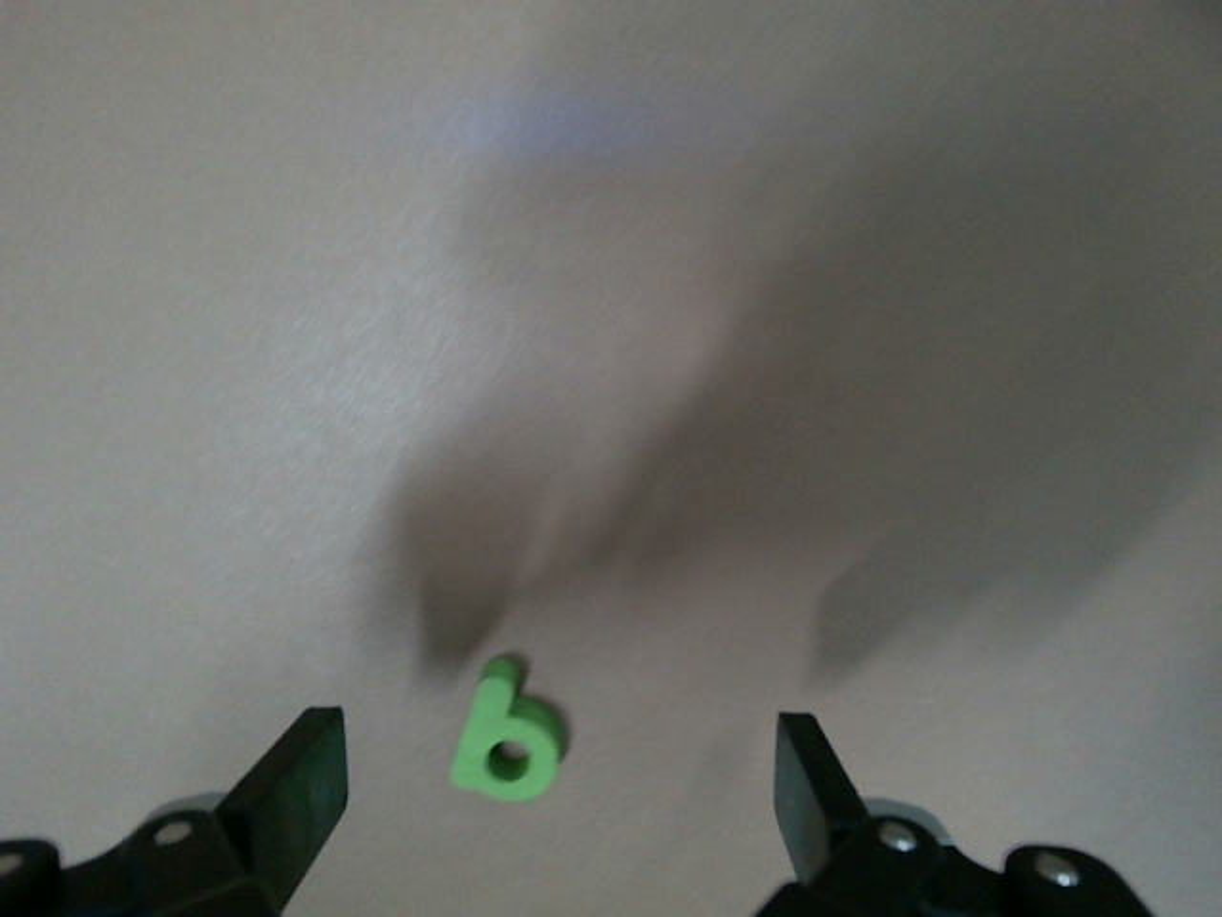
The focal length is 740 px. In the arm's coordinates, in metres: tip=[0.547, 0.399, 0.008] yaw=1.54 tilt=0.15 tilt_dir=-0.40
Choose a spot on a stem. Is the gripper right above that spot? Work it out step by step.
Stem: at (506, 738)
Spot straight below the gripper: (573, 692)
Error right in the picture: about -0.015 m
Error up in the picture: about -0.006 m
Picture right, in the arm's axes = (cos(yaw), sin(yaw)) = (cos(1.54), sin(1.54)) = (0.031, 1.000)
Picture up, in the arm's axes = (-sin(yaw), cos(yaw)) = (-1.000, 0.031)
Move = error right * picture right + error up * picture up = -0.015 * (0.031, 1.000) + (-0.006) * (-1.000, 0.031) = (0.006, -0.015) m
Goal = tip + move = (0.547, 0.399) + (0.006, -0.015) = (0.553, 0.384) m
Distance to move = sqrt(0.006^2 + (-0.015)^2) = 0.016 m
Lined up (within 0.02 m)? 0.016 < 0.02, so yes
